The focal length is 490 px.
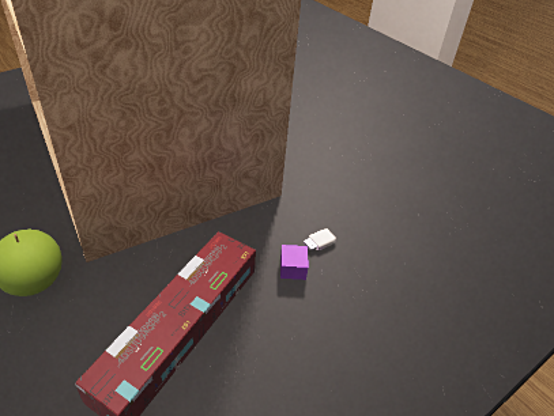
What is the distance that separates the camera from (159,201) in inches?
20.97

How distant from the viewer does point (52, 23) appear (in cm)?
35.5

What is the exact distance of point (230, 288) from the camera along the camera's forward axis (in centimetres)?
49.6

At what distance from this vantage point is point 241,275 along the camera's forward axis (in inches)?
20.04

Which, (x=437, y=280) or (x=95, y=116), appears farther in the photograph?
(x=437, y=280)

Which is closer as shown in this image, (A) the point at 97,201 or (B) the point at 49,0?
(B) the point at 49,0

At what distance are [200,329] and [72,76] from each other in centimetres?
25.7

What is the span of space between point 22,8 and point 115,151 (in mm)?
156

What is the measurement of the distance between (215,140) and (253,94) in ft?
0.210

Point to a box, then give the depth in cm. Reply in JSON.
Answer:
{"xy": [165, 332], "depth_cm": 43.9}

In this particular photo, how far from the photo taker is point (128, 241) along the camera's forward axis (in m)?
0.547

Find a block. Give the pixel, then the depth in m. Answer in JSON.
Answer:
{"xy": [294, 263], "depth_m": 0.530}

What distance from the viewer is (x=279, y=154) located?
1.913 feet

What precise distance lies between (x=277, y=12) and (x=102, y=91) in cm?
17.9

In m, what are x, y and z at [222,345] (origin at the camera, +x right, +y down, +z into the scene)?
(-0.053, 0.133, 0.477)

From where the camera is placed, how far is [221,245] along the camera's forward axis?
0.518 metres

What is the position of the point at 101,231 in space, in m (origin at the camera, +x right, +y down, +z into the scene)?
(-0.190, 0.026, 0.517)

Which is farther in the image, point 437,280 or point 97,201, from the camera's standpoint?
point 437,280

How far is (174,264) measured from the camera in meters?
0.542
